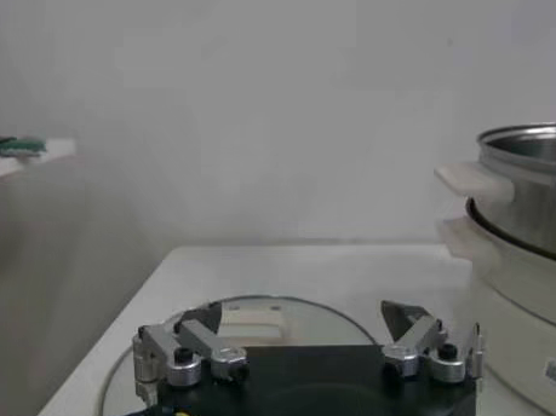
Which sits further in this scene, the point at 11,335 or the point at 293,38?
the point at 11,335

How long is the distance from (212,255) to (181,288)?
109 mm

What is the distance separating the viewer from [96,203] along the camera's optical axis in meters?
0.725

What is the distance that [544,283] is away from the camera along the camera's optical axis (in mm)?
299

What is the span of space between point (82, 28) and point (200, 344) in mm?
632

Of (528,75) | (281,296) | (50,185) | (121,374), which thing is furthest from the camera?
(50,185)

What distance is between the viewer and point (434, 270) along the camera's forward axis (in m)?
0.588

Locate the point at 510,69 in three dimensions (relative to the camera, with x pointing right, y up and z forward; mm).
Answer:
(349, 208, 592)

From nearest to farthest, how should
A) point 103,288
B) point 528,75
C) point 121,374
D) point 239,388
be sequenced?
point 239,388, point 121,374, point 528,75, point 103,288

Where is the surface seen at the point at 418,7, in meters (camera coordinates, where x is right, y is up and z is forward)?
(0.204, 0.290, 0.576)

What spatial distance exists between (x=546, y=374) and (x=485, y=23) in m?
0.488

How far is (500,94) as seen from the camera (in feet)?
1.984

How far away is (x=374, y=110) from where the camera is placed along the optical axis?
0.629 metres

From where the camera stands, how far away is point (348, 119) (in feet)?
2.089

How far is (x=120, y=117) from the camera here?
2.197 feet

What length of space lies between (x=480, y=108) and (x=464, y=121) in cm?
2.9

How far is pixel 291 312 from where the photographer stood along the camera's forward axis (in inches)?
19.43

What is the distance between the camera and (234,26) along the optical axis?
1.991 feet

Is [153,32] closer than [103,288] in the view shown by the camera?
Yes

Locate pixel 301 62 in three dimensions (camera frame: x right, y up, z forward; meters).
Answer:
(0.036, 0.224, 0.616)

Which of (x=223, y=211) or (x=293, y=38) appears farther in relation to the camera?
(x=223, y=211)

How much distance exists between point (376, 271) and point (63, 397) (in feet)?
1.393

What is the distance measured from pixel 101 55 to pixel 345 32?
1.268ft
